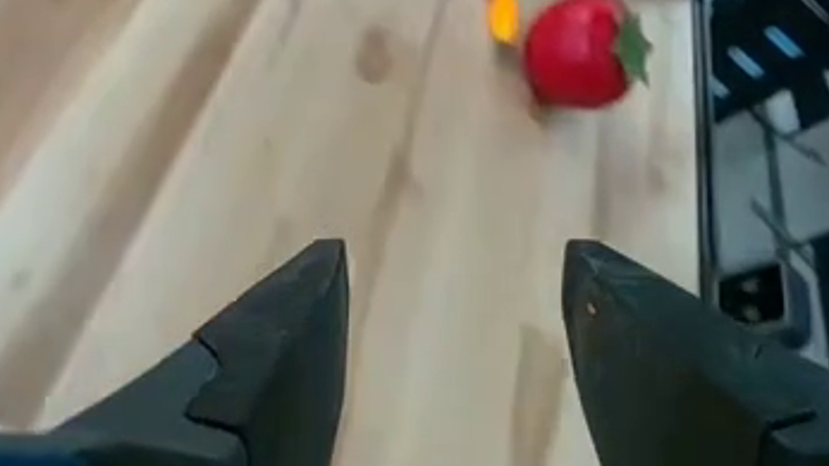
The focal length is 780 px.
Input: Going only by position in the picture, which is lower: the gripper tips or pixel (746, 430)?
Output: Pixel (746, 430).
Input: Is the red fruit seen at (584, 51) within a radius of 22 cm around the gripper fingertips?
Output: No.
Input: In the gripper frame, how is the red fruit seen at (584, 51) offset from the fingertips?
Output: Right by 9.1 cm, down by 4.0 cm, forward by 31.4 cm.
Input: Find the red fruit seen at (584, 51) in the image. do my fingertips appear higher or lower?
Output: Lower.
